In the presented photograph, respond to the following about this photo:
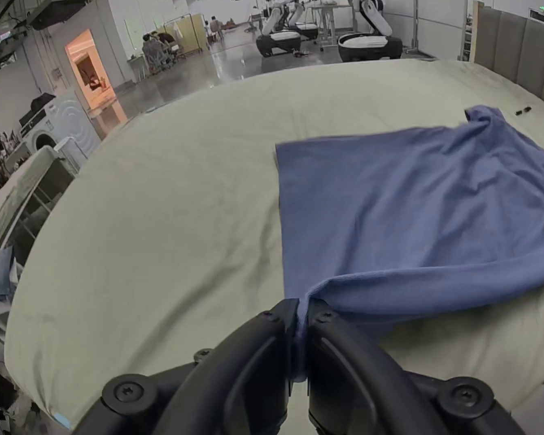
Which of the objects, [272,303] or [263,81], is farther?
[263,81]

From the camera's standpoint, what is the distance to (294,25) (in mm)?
3641

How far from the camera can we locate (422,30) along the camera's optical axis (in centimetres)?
197.9

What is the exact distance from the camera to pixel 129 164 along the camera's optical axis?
0.61 meters

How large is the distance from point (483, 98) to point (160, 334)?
1.02 metres

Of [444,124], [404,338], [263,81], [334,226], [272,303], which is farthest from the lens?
[263,81]

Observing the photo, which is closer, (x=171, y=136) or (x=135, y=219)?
(x=135, y=219)

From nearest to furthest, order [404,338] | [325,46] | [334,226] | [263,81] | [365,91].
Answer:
1. [404,338]
2. [334,226]
3. [365,91]
4. [263,81]
5. [325,46]

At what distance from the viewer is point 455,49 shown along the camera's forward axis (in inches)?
63.25

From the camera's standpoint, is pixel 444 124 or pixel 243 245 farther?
pixel 444 124

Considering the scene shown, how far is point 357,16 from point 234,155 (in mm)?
4939

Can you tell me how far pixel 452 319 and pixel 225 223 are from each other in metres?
0.34

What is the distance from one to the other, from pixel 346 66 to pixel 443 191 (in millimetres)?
811

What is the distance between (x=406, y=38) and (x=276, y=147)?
3.82 metres

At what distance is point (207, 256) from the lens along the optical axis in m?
0.32

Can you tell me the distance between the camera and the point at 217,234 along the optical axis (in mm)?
345

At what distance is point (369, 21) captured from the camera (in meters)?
1.79

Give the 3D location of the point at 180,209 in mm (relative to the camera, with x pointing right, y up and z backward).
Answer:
(-167, 13, -406)

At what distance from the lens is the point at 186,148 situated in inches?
22.12

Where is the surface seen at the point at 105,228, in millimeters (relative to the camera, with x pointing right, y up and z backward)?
(-372, -30, -433)

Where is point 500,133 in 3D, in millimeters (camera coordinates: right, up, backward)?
(470, 170, -295)

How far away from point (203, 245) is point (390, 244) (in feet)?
0.86

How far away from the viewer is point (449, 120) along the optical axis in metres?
0.42
